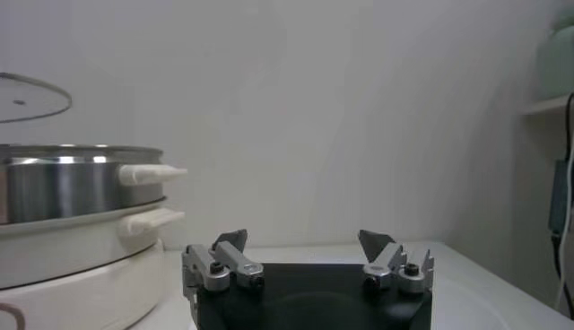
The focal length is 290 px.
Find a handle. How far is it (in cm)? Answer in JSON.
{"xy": [136, 174], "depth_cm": 33.0}
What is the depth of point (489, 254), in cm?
71.1
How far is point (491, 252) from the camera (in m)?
0.710
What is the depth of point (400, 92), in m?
0.692
